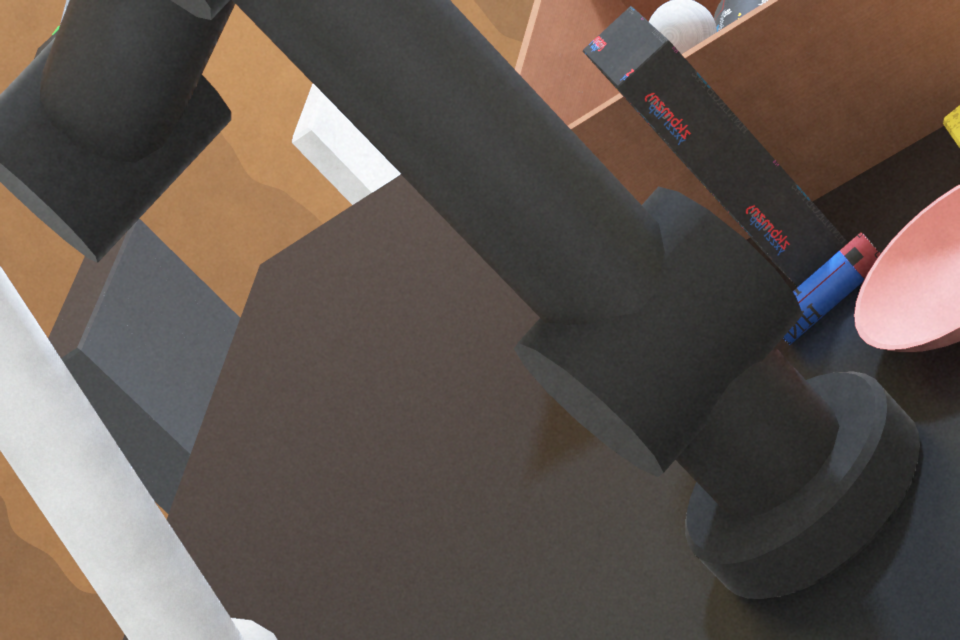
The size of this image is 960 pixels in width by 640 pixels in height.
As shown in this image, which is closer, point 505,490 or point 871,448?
point 871,448

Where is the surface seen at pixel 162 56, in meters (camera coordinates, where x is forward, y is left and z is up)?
(1.393, 0.150, 0.125)

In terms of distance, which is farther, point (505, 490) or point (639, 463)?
point (505, 490)

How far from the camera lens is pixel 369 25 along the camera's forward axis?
1.31 m

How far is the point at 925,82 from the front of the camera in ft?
5.43

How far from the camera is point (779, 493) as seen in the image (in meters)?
1.42

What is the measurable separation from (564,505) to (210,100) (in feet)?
1.07

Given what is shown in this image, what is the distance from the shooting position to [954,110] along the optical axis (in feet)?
5.28

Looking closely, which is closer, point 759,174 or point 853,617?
point 853,617

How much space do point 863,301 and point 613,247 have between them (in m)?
0.22

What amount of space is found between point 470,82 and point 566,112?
1.748 feet

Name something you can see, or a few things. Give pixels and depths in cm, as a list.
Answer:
- box (715, 145): 158.7 cm

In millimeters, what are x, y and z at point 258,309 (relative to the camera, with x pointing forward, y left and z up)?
(2227, 168, 8)

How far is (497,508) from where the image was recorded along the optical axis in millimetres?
1716

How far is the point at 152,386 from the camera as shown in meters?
3.32

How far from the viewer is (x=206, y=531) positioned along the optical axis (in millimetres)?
1991

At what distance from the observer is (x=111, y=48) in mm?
1395

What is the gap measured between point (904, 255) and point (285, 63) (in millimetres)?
2669
